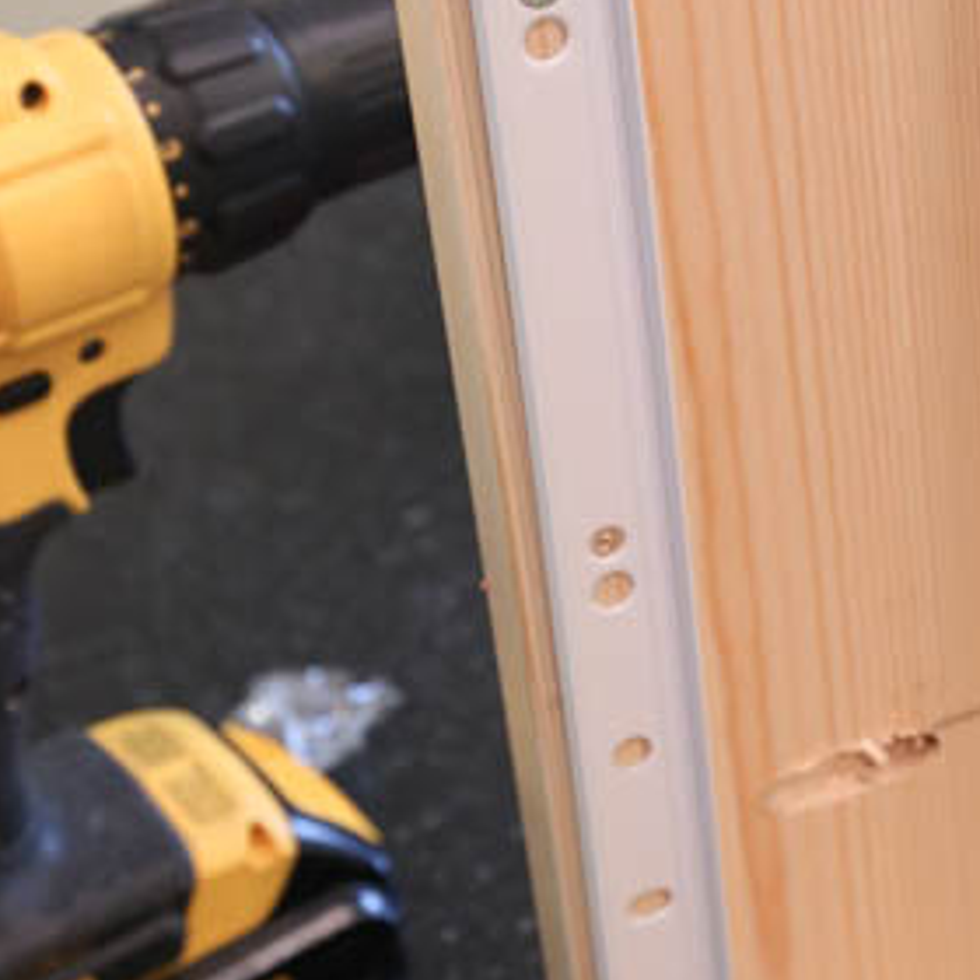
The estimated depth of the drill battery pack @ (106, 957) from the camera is 61.2 centimeters.
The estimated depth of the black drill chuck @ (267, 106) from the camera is 60.0 centimeters.
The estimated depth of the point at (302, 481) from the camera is 77.5 centimeters.
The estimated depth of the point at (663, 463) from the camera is 48.5 centimeters.
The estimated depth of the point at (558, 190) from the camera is 46.1 centimeters.
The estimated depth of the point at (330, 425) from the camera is 79.3 centimeters.
